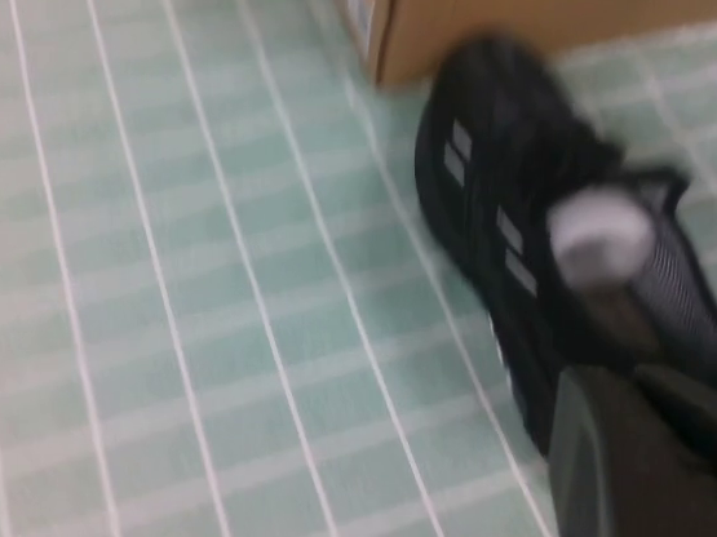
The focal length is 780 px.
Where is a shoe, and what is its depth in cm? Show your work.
Position in the image: (572, 248)
Edge pixels: (458, 268), (684, 191)
Size in the image = sqrt((684 - 458)^2 + (268 - 191)^2) = 239 px
Actual size: about 11.8 cm
Distance = focal length * actual size / size in the image = 780 * 11.8 / 239 = 38.5 cm
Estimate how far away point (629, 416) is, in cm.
8.9
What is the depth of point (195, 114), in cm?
47.8
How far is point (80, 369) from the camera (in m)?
0.40
